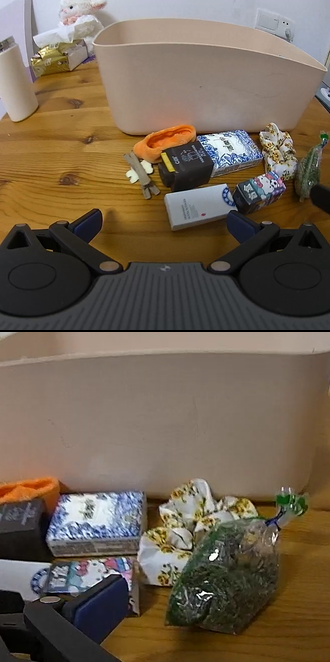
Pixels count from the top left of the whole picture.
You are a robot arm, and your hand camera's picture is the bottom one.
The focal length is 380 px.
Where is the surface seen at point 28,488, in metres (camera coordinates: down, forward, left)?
(-0.006, 0.263, 0.101)

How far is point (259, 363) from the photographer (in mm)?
193

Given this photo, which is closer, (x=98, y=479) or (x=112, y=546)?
(x=112, y=546)

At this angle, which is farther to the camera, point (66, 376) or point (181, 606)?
point (66, 376)

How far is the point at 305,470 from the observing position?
248mm

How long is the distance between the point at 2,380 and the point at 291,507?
0.674 ft

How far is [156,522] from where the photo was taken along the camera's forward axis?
264 mm

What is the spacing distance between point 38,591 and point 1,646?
0.145 meters

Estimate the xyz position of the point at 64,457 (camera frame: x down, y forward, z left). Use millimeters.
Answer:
(-28, 267, 75)

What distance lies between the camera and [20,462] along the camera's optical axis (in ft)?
0.931

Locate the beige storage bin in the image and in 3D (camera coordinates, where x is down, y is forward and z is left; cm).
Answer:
[148, 401], at (-5.7, 22.2, 1.1)

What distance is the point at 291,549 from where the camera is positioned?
0.231m

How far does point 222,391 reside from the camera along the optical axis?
0.208 meters

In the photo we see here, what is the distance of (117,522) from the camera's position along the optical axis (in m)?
0.239

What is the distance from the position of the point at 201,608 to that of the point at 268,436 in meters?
0.112

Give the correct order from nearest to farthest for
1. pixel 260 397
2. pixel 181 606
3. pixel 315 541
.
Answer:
1. pixel 181 606
2. pixel 260 397
3. pixel 315 541

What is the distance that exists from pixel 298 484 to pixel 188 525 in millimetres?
86

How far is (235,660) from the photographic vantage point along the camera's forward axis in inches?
6.87
